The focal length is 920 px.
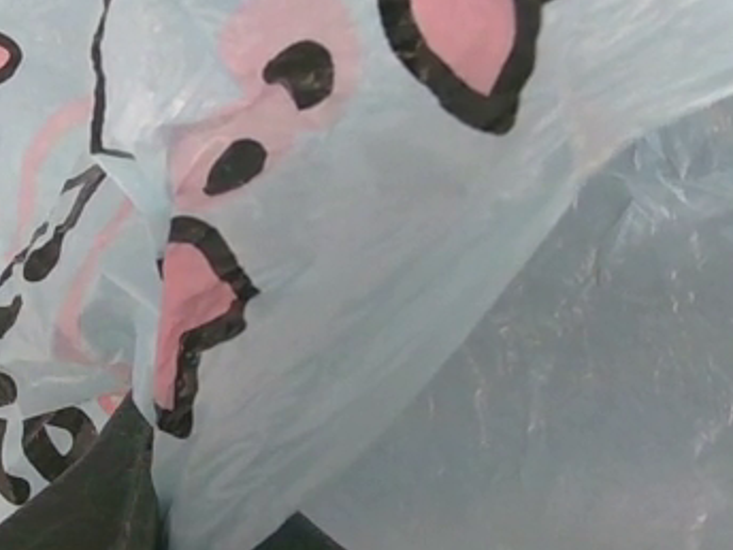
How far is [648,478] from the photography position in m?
0.249

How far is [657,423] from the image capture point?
0.250 metres

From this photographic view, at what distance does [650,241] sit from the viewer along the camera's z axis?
0.802 ft

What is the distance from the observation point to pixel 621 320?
247 mm

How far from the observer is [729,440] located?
0.252m
